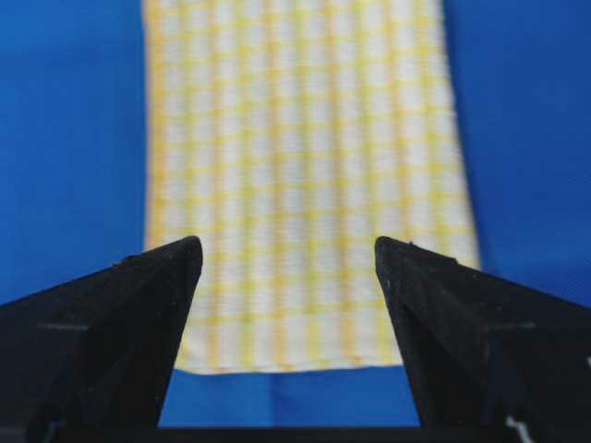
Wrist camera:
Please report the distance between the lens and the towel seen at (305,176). About 0.263 metres.
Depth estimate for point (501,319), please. 0.092 metres.
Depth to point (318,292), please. 0.249 metres, roughly.
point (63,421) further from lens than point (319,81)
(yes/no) No.
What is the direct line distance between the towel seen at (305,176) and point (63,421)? Around 0.195 metres.
